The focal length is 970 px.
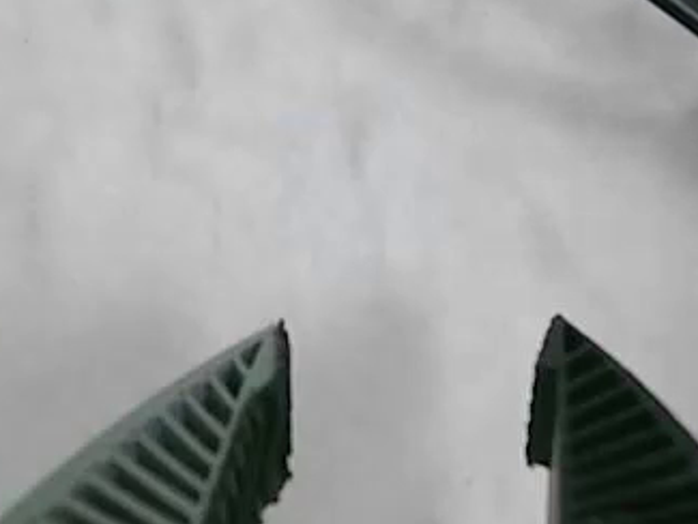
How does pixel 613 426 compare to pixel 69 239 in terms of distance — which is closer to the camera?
pixel 613 426

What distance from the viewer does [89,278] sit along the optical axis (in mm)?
147

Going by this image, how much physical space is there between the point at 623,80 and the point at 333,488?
71 mm

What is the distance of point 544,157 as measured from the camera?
0.14 meters

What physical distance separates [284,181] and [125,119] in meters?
0.03

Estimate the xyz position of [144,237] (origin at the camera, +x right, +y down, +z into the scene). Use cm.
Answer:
(-3.1, -0.4, 14.7)

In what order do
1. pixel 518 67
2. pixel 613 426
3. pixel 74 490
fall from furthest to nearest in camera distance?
pixel 518 67 → pixel 613 426 → pixel 74 490

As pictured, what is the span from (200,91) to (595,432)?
2.97 inches

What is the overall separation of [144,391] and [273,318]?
0.02m

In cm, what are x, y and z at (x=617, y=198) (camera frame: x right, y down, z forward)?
(3.8, -0.9, 13.9)

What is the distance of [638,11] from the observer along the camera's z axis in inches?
5.55

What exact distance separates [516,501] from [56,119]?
0.290 feet

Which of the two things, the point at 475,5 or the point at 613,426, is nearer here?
the point at 613,426

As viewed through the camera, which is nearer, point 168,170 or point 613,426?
point 613,426

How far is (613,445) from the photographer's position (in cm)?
11.7

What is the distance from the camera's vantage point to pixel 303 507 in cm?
13.8

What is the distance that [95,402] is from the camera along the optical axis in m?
0.14

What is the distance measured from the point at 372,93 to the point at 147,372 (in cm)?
5.3

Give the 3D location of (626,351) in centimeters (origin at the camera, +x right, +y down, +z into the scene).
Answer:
(3.8, 1.2, 13.7)

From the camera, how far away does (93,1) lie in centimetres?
15.2

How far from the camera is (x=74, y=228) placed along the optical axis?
0.486ft

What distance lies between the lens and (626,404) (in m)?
0.12

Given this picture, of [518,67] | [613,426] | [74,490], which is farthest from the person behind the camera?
[518,67]
